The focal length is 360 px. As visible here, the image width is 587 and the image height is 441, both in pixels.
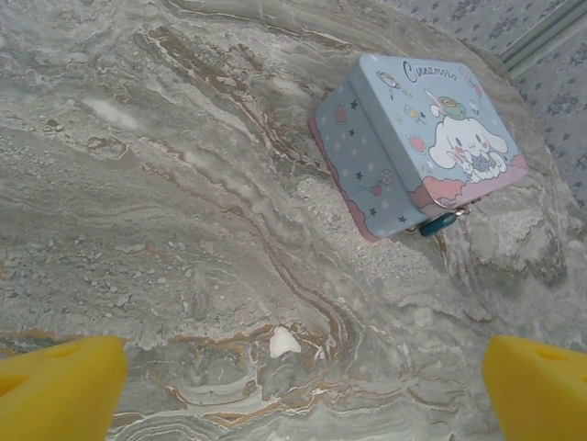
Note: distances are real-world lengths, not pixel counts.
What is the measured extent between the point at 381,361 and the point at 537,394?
19.4 cm

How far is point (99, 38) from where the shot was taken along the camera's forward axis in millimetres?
243

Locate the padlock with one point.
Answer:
(438, 222)

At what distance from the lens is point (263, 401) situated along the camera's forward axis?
20.3 centimetres

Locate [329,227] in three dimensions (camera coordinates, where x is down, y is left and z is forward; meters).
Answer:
(0.005, -0.025, 0.282)

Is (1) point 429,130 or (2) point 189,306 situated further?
(1) point 429,130

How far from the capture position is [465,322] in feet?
1.05

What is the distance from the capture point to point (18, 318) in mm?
162

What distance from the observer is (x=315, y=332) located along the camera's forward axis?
0.24 m

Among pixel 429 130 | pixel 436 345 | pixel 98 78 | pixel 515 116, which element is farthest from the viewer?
pixel 515 116

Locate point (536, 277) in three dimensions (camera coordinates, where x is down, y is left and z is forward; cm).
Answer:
(6.5, -27.7, 41.5)

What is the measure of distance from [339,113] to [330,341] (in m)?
0.17

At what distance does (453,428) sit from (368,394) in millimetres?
83

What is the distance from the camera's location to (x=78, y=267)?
0.18m

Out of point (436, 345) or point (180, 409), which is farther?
point (436, 345)

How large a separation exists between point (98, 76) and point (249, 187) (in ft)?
0.40

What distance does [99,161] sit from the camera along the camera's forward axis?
0.21 metres

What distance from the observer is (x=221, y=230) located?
0.23 metres

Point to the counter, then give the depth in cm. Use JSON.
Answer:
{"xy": [138, 184], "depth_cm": 21.6}
